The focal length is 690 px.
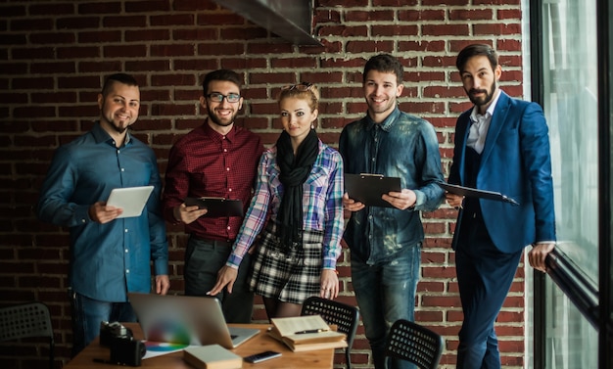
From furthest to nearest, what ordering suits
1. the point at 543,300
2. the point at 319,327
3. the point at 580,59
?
the point at 543,300
the point at 580,59
the point at 319,327

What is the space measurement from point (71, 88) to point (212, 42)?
0.91 meters

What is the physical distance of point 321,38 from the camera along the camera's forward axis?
4016 mm

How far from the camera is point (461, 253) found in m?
3.12

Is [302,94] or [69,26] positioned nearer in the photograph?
[302,94]

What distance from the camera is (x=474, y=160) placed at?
3.05 metres

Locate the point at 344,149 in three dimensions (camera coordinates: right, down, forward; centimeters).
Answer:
(19, -17, 339)

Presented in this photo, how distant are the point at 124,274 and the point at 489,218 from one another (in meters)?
1.68

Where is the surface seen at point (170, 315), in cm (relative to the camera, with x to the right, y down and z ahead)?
(-47, 45, 238)

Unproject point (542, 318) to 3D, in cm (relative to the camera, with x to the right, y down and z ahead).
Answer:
(132, 75, 384)

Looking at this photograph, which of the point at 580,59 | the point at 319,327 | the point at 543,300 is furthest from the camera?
the point at 543,300

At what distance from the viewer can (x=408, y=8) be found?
3.95m

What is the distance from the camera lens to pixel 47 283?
4.27 metres

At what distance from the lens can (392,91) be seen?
10.5 feet

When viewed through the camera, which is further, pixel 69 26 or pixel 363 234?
pixel 69 26

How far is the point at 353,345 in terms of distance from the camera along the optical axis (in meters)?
4.20

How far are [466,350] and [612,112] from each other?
1.32m

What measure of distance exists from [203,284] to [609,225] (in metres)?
1.90

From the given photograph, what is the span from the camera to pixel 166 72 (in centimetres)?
411

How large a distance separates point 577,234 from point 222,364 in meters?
1.77

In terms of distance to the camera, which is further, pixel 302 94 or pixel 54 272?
pixel 54 272

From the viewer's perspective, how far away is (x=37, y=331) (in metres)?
3.08

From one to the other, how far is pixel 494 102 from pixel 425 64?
3.37ft
